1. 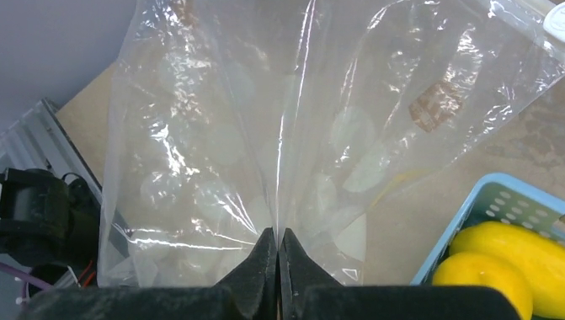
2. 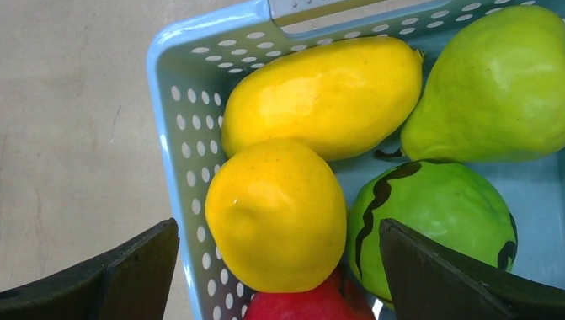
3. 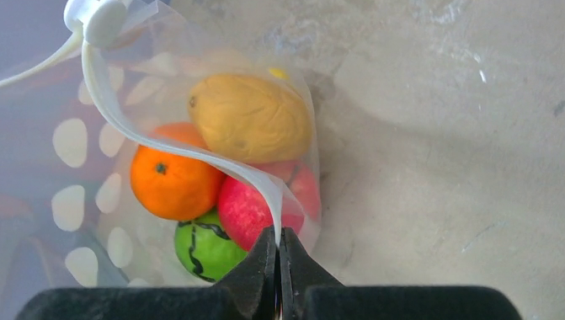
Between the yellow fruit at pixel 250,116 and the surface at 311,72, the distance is 6.0 inches.
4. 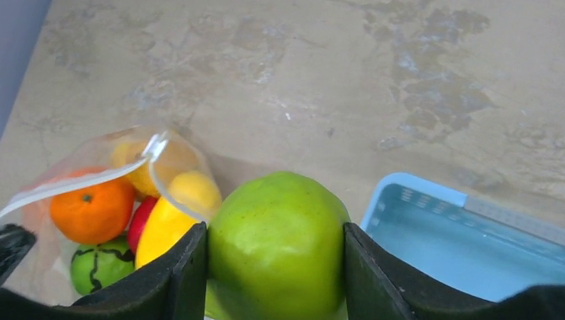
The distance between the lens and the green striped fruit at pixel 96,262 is 14.2 inches.
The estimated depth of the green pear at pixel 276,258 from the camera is 4.9 inches.
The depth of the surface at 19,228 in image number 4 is 7.9 inches.
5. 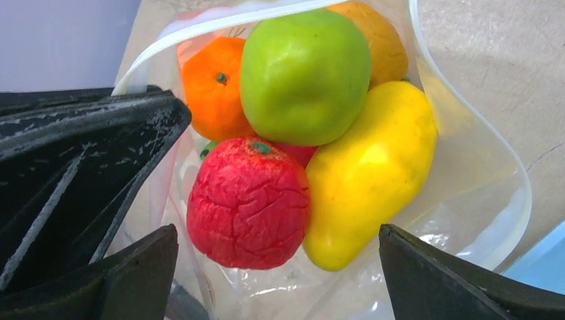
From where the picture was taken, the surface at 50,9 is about 16.5 inches away.
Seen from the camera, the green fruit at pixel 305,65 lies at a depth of 6.4 inches.
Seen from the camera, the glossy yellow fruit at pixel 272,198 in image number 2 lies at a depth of 6.3 inches.
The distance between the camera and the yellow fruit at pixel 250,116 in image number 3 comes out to 8.8 inches.
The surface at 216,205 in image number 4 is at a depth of 12.5 inches.
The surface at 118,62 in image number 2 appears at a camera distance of 10.8 inches.
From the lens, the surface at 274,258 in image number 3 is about 4.1 inches away.
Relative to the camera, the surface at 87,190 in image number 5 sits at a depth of 4.1 inches.
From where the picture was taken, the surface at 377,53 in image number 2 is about 7.2 inches away.
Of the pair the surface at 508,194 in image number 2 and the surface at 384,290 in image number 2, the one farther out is the surface at 508,194 in image number 2.
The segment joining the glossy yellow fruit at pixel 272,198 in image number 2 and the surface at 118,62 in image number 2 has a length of 7.5 inches.
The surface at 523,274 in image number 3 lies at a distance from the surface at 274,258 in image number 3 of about 8.5 inches.
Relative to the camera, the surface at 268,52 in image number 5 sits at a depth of 6.5 inches.
